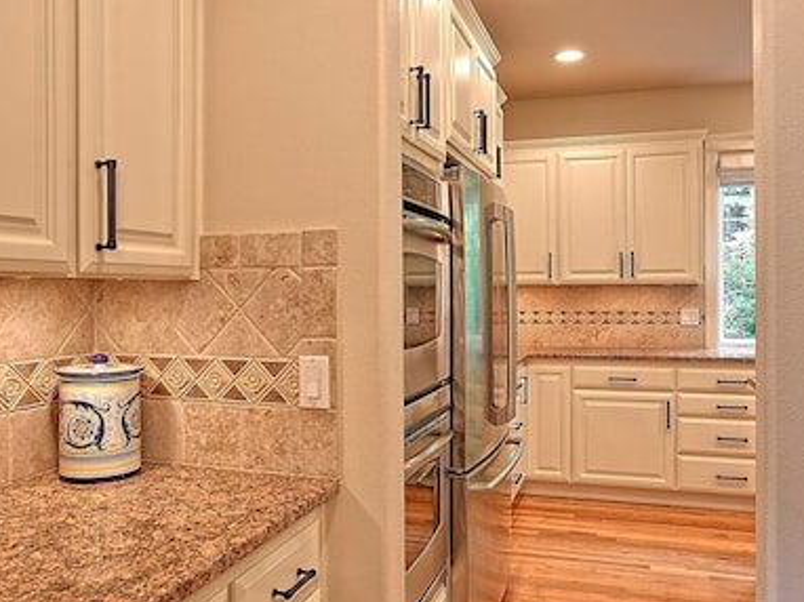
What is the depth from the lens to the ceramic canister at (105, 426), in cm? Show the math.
Opposite edges: (99, 353), (99, 480)
True span across the view ≈ 28.1 cm
Apparent span = 480 - 353 = 127 px
Focal length ≈ 680 px
Distance from the camera = focal length · true span / apparent span = 680 · 28.1 / 127 = 150.5 cm
